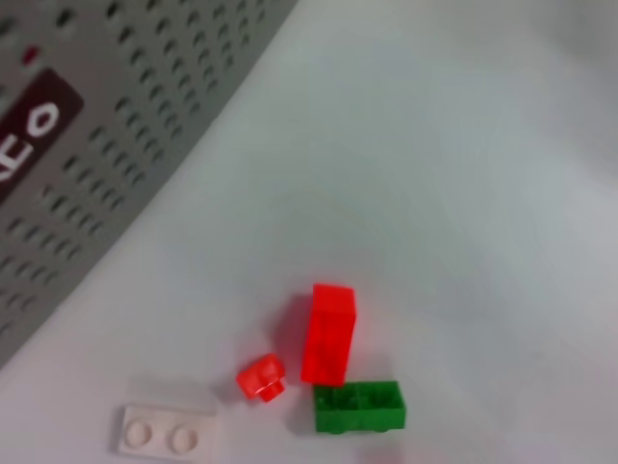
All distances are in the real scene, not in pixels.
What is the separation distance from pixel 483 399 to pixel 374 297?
0.178 feet

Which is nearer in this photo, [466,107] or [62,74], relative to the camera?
[62,74]

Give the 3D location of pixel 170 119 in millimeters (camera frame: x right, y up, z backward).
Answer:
(-43, 38, -194)

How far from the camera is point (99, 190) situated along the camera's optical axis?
0.180m

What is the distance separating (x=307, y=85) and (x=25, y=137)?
134 mm

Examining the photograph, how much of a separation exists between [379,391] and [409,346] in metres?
0.022

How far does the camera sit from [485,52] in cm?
24.7

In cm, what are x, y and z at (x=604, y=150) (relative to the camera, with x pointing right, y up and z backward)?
(12.2, 3.4, -24.0)

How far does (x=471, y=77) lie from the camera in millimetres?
244

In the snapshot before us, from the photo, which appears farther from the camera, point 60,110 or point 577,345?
point 577,345

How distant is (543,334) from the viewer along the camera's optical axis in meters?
0.224

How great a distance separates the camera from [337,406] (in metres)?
0.207

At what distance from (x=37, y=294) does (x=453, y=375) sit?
0.148 m

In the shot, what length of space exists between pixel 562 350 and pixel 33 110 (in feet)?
0.641

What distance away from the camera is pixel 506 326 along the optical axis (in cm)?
22.4

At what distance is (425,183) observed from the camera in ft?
0.768

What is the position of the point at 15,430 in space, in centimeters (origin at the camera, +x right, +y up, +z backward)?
(-10.2, -6.9, -21.1)

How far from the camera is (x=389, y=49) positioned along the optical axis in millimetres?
246

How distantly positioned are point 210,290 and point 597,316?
0.147 meters

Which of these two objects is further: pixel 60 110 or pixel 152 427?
pixel 152 427

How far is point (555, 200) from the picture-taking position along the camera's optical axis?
23.5 cm
